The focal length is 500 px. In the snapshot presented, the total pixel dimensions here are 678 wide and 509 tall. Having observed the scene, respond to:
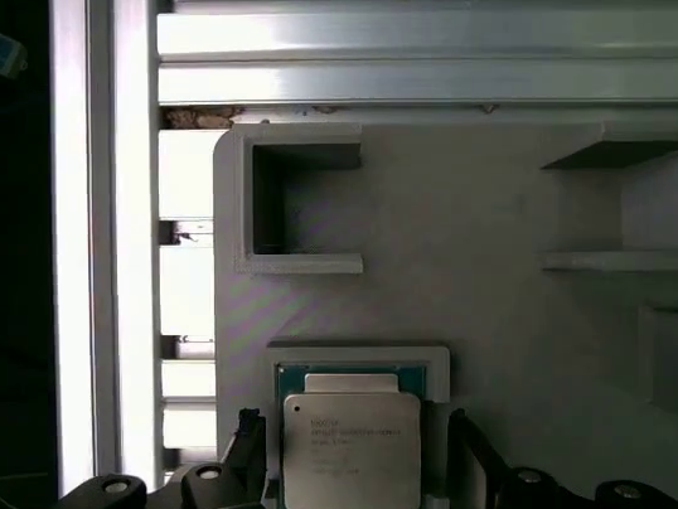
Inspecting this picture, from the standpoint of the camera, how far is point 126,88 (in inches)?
6.80

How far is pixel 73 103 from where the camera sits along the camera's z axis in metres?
0.171

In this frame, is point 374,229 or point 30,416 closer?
point 374,229

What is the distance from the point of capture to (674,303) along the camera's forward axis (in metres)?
0.166

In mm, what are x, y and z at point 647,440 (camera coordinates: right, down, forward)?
(103, 62, 166)

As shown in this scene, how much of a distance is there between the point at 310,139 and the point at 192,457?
0.395 ft

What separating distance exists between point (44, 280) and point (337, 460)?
3.375 feet

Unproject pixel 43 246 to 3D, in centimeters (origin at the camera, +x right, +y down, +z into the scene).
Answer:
(-59.7, -1.7, 98.8)

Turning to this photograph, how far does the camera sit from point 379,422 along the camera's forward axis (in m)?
0.151

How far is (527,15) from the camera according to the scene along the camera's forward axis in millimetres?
173

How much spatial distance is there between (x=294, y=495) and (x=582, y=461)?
0.097 m

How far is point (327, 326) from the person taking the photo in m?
0.166

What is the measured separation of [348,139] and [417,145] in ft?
0.149

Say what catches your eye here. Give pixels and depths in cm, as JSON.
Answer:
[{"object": "grey holder plate", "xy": [482, 305], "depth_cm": 16.6}, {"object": "cpu", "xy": [349, 452], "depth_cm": 15.1}]

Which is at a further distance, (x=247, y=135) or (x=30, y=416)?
(x=30, y=416)

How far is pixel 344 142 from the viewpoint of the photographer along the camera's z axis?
0.422 ft

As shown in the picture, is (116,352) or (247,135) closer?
(247,135)

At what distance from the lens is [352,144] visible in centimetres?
13.0
